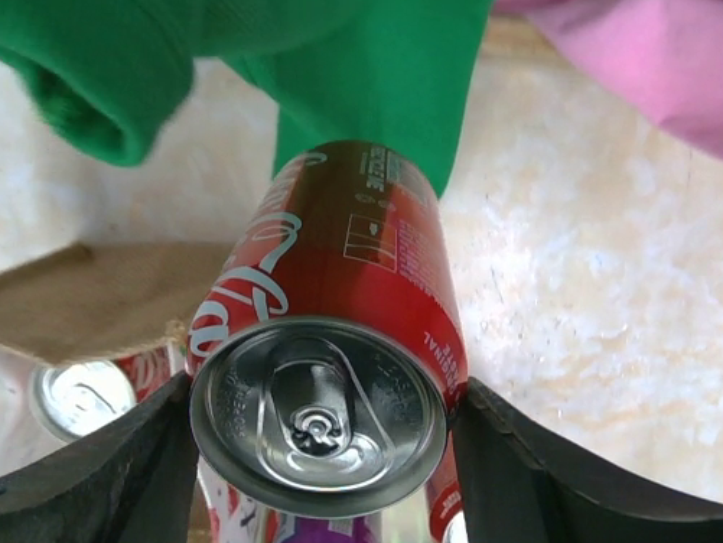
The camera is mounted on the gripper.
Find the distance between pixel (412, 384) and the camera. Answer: 11.3 cm.
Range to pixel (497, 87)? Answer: 34.5 cm.
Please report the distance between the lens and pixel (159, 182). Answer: 36.3 cm.
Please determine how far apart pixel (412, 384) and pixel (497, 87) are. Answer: 27.7 cm.
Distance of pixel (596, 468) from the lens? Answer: 8.5 cm.
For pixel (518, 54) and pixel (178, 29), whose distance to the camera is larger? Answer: Pixel (518, 54).
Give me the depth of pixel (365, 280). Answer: 11.6 cm.
